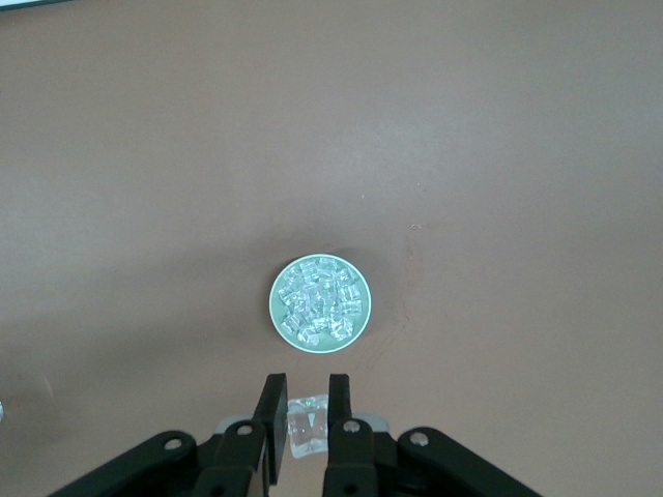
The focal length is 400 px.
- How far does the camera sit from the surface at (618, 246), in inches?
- The range from the camera to the surface at (618, 246) is 22.9 inches.
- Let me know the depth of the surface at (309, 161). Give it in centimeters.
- In camera coordinates, the surface at (309, 161) has a depth of 55.6 centimeters.
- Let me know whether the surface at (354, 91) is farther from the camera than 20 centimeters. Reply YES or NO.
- YES
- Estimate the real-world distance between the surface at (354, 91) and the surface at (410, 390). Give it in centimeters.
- Straight-line distance, the surface at (354, 91) to the surface at (410, 390): 44.1 centimeters.
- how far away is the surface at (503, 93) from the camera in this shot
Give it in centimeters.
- In this image, the depth of the surface at (503, 93) is roughly 54.9 centimeters.
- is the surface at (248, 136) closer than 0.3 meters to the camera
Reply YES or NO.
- NO
